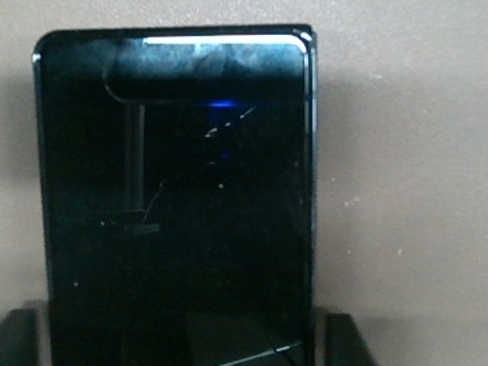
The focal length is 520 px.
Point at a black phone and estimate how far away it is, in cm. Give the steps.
Position in the image: (174, 217)
Edges: (44, 241), (313, 241)
Apparent span = 313 - 44 = 269 px
Real span ≈ 7.1 cm
Distance = focal length * real span / apparent span = 520 * 7.1 / 269 = 13.7 cm
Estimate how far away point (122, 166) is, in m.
0.134
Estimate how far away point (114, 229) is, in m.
0.136
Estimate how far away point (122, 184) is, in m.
0.134
